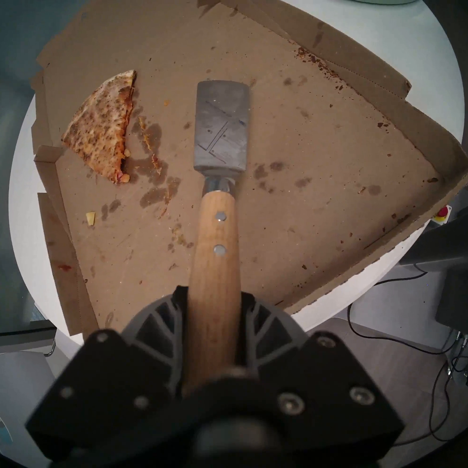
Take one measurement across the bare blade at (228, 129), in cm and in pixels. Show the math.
Actual size ≈ 5.2 cm
Endpoints: (195, 128), (248, 131)
Size in the image = √((248 - 195)² + (131 - 128)²) = 53 px
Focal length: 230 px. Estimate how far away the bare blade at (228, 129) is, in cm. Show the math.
Depth = focal length × actual size / size in the image = 230 × 5.2 / 53 = 22.6 cm
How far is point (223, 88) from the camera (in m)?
0.227
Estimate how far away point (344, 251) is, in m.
0.191
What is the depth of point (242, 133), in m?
0.216
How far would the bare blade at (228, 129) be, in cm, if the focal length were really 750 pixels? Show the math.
Depth = focal length × actual size / size in the image = 750 × 5.2 / 53 = 73.6 cm
